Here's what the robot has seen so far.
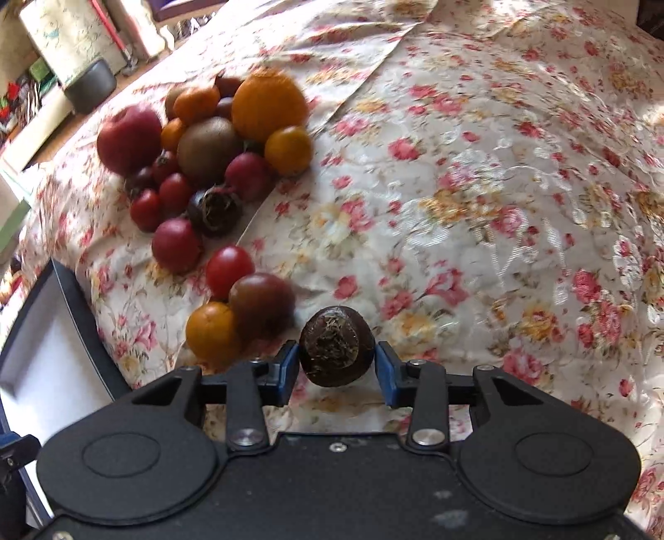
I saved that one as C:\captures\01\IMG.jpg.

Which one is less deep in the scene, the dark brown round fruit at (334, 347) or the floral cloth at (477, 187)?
The dark brown round fruit
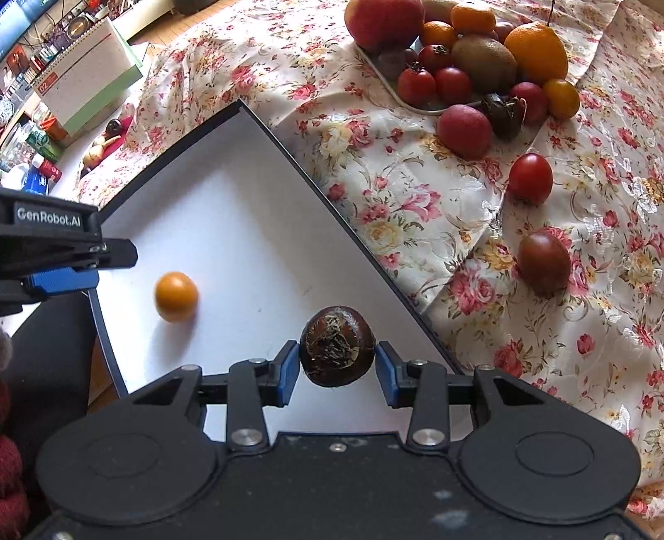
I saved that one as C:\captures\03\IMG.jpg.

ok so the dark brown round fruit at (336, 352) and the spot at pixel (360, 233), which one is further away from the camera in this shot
The spot at pixel (360, 233)
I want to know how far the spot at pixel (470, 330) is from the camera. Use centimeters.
~17.9 centimetres
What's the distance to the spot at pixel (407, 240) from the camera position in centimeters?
~20.1 centimetres
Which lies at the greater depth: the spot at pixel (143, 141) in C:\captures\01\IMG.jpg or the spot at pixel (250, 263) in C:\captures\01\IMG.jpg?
The spot at pixel (143, 141) in C:\captures\01\IMG.jpg
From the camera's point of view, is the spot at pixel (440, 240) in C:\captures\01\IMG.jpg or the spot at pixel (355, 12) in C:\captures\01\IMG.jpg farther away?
The spot at pixel (355, 12) in C:\captures\01\IMG.jpg
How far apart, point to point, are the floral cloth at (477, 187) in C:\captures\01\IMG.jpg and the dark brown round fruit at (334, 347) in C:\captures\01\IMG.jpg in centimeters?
~15.3 centimetres
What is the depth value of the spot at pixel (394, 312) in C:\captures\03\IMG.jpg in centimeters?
~20.1 centimetres
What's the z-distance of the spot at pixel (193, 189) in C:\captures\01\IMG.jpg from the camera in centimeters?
~22.9 centimetres
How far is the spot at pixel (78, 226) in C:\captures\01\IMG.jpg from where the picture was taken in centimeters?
~26.0 centimetres
